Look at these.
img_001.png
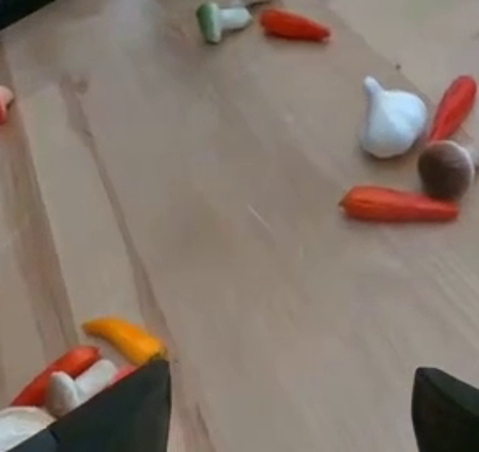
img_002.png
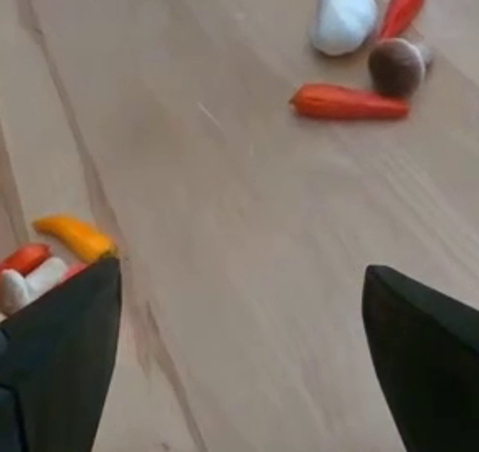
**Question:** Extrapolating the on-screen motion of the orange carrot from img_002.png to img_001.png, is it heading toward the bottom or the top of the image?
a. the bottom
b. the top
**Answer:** a

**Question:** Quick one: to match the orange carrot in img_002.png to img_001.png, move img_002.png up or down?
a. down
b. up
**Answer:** a

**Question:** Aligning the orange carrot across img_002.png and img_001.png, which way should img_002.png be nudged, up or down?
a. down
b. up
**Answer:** a

